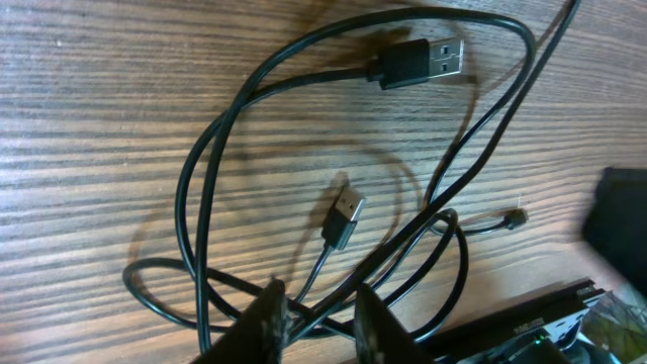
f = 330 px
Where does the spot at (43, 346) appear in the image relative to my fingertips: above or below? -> below
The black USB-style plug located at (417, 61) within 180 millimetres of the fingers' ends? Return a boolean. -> true
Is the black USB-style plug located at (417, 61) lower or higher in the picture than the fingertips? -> higher
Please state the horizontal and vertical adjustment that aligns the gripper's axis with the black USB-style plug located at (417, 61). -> 34 millimetres right, 60 millimetres up
